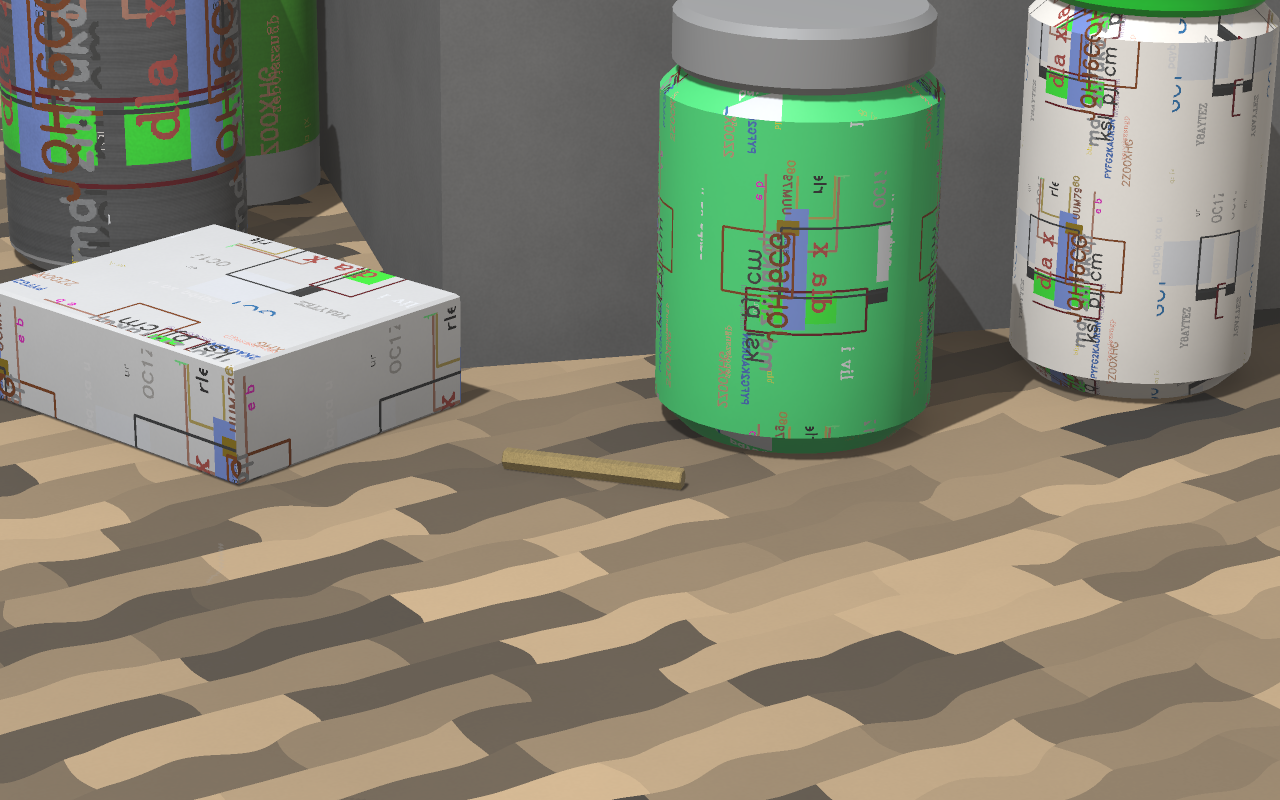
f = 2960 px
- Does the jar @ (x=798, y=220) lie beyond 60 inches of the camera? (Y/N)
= N
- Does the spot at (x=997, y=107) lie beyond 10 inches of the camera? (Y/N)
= Y
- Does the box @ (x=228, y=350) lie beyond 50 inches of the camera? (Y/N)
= N
